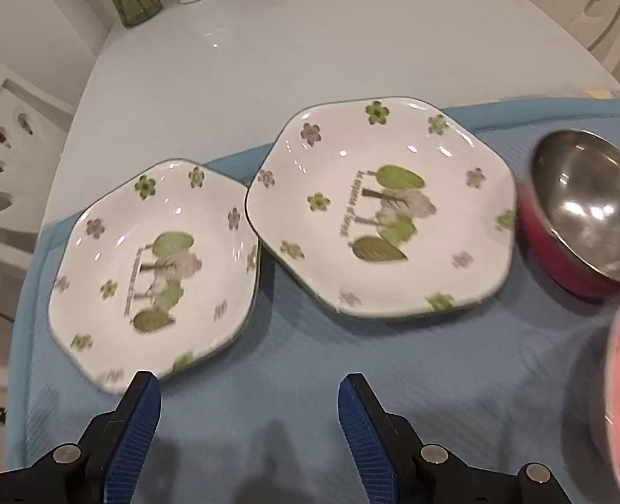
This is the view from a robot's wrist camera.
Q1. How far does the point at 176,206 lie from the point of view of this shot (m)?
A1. 0.304 m

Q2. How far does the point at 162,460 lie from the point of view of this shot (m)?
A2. 0.210 m

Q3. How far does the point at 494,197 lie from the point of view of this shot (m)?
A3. 0.246 m

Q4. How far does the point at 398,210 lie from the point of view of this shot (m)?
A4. 0.269 m

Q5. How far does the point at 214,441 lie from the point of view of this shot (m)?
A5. 0.214 m

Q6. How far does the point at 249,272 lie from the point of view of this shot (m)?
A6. 0.238 m

